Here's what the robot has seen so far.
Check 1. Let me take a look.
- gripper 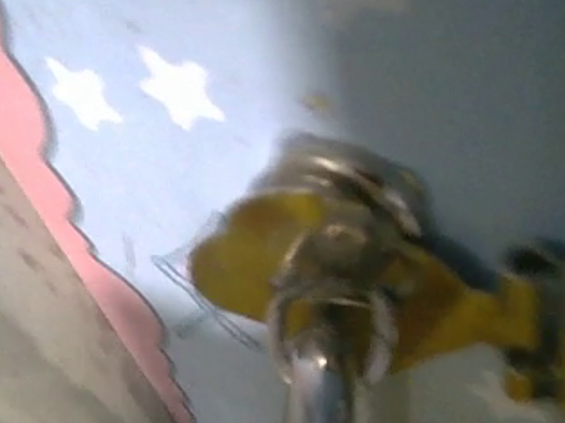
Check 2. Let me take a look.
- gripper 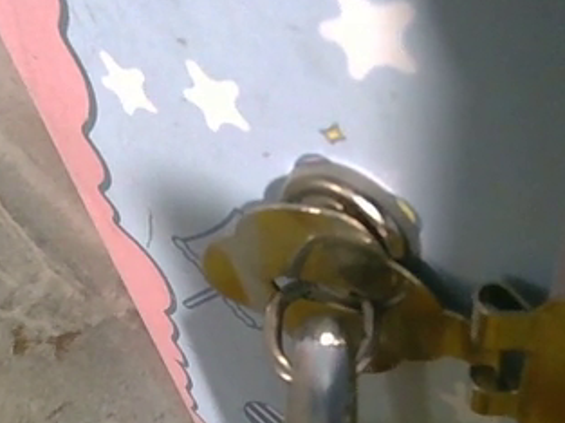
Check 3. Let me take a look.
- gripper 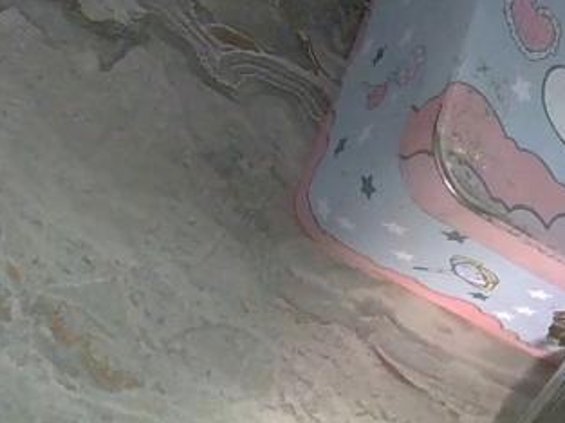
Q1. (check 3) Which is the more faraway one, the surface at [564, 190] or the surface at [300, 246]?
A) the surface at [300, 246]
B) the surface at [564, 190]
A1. A

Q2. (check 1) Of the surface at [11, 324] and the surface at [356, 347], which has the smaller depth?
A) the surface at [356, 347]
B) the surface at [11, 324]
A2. A

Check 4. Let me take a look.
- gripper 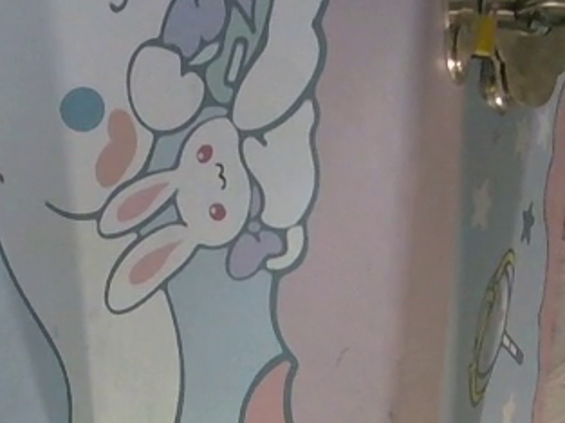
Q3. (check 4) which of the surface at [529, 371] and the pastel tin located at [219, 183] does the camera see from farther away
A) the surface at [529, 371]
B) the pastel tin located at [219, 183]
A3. A

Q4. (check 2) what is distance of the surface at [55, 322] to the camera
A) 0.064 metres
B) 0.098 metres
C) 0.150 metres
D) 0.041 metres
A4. B

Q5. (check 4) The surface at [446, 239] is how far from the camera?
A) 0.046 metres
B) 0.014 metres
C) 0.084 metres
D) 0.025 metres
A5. C

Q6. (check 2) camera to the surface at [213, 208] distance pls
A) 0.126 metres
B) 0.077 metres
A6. B

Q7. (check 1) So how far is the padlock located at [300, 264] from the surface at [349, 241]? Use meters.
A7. 0.006 metres

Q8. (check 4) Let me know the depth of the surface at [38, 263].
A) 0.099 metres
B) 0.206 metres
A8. A

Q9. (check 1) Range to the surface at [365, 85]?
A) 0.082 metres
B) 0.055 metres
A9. B

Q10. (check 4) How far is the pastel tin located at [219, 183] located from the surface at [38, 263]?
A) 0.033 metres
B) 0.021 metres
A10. A

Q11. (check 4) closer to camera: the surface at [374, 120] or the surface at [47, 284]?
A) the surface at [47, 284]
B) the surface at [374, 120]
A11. B

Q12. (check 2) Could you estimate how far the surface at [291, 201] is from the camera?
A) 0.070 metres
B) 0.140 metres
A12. A

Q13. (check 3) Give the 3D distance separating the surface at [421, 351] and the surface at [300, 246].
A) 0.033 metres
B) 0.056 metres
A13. B

